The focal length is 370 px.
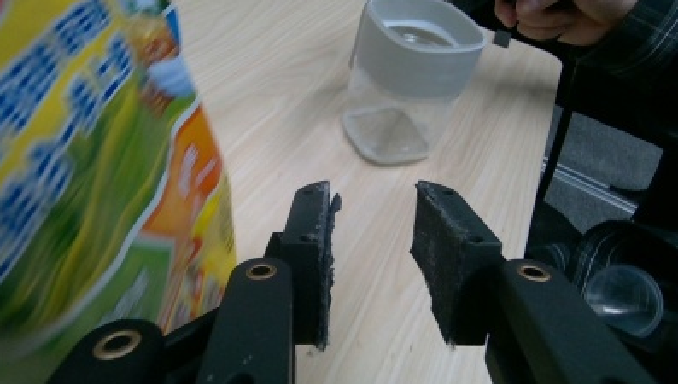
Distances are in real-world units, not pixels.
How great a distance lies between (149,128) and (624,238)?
41.3cm

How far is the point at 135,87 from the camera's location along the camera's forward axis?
0.308 feet

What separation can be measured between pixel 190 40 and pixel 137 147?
327mm

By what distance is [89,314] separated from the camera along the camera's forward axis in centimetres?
8.8

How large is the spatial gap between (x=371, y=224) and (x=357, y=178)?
1.70 inches

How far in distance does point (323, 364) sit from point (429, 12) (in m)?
0.25

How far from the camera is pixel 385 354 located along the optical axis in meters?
0.20

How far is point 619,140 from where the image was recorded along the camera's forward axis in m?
1.59

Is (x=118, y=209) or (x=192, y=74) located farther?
(x=192, y=74)

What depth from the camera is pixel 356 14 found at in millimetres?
475

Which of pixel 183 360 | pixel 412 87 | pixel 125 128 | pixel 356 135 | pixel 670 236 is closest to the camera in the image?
pixel 183 360

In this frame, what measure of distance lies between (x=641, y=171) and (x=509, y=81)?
1465 millimetres

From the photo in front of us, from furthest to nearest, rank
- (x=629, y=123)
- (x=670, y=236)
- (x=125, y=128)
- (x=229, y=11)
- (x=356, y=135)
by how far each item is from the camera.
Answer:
(x=629, y=123) → (x=229, y=11) → (x=670, y=236) → (x=356, y=135) → (x=125, y=128)

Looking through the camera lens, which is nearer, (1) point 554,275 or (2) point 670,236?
(1) point 554,275

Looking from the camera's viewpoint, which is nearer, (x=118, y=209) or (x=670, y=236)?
(x=118, y=209)

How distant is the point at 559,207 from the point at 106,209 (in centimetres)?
142.1

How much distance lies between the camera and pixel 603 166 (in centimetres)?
145.5

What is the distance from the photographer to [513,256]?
0.26 metres

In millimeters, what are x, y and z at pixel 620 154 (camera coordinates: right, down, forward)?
(1179, -157, 1527)

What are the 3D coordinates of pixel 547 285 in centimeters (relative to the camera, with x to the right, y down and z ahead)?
(3.7, 1.7, 6.5)

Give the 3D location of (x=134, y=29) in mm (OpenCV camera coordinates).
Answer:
(-51, -41, 92)

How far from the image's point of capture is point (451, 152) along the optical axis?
1.066 ft

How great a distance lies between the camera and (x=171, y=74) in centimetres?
10.6
